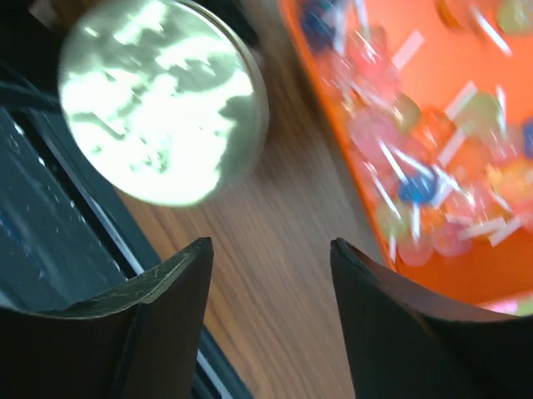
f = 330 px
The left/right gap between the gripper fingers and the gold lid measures 4 cm to the left.
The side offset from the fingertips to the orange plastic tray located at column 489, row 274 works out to 12 cm to the right.
